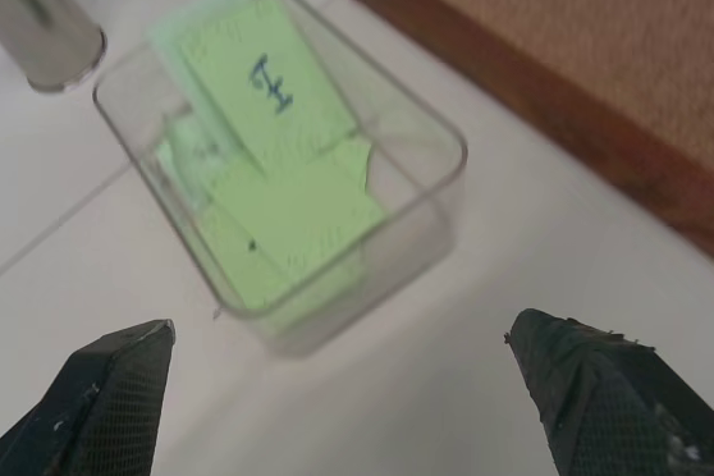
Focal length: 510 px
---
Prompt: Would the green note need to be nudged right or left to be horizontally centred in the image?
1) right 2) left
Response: 1

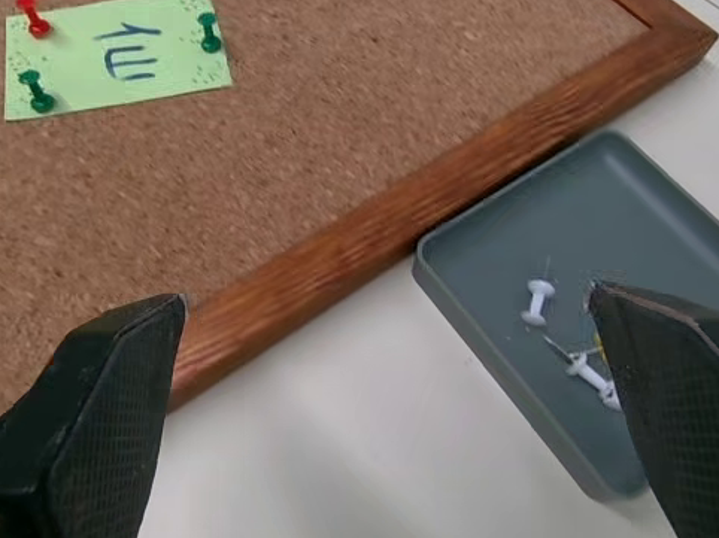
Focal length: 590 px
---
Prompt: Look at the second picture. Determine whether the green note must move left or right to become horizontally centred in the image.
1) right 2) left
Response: 1

